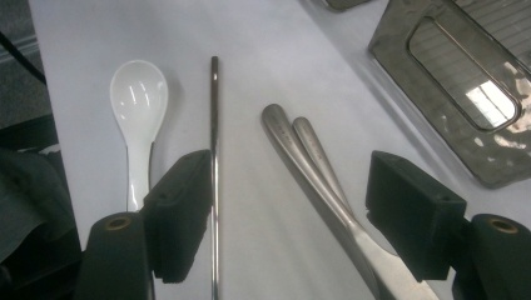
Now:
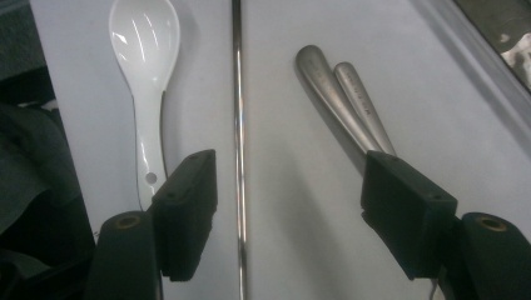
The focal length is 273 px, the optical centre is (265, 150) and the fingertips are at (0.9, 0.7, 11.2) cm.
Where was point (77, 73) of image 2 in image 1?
[79, 127]
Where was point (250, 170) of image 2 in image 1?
[223, 208]
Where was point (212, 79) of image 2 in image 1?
[193, 130]
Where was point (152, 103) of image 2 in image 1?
[143, 151]
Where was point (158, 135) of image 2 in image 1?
[147, 179]
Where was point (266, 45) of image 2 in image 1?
[237, 103]
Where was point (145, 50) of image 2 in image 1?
[139, 110]
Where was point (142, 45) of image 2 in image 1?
[136, 106]
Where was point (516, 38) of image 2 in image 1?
[432, 96]
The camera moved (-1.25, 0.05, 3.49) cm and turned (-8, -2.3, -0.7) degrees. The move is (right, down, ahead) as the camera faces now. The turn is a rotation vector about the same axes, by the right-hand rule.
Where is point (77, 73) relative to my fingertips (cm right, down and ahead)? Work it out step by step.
Same point in image 1: (79, 127)
Lens distortion: small, but there's too little parallax to triangulate reliably
Depth: about 17.3 cm
Right of the camera = (x - centre x) * depth / focal length = (77 - 265) * 17.3 / 273 = -11.9 cm
Down from the camera = (y - centre y) * depth / focal length = (73 - 150) * 17.3 / 273 = -4.9 cm
From the fingertips = (right, down, depth) - fingertips = (-11.9, -4.9, 17.3) - (0.9, 0.7, 11.2) = (-12.8, -5.6, 6.1) cm
Between the fingers? no
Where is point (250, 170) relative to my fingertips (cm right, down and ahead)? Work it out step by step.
Same point in image 1: (223, 208)
Lens distortion: small
Without the rotation = (223, 208) rotated by (8, 2.3, 0.7) degrees = (234, 168)
Parallax in x = 234 - 250 = -16 px
Pixels from centre = 234 - 265 = -31 px
Depth = (focal length * move right - pixels from centre * move ahead) / parallax = (273 * (-1.25) - (-31) * 3.49) / (-16) = (-341.25 - (-108.19)) / (-16) = -233.06 / (-16) = 14.6 cm
Right of the camera = (x - centre x) * depth / focal length = (250 - 265) * 14.6 / 273 = -0.8 cm
Down from the camera = (y - centre y) * depth / focal length = (170 - 150) * 14.6 / 273 = 1.1 cm
From the fingertips = (right, down, depth) - fingertips = (-0.8, 1.1, 14.6) - (0.9, 0.7, 11.2) = (-1.7, 0.4, 3.4) cm
Between the fingers? no
